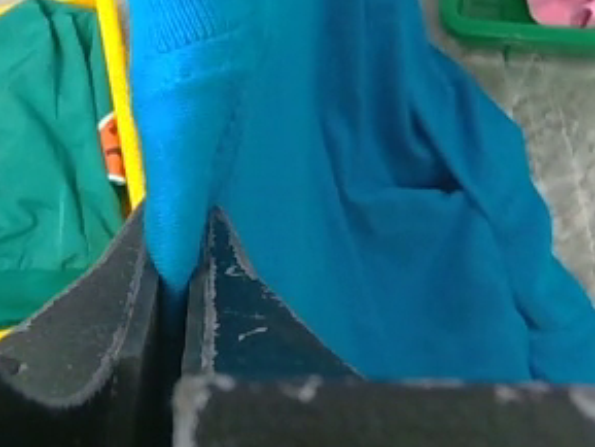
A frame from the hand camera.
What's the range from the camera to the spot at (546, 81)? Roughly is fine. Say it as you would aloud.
Five hundred seventy-seven millimetres.
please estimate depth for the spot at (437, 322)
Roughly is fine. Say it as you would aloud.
Five hundred fifteen millimetres.
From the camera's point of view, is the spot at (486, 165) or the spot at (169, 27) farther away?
The spot at (486, 165).
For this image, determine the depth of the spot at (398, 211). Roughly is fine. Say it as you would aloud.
Four hundred ninety-four millimetres.
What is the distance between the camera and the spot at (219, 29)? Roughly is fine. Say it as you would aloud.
One hundred one millimetres.
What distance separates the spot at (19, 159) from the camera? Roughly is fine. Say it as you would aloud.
Five hundred fifty millimetres.
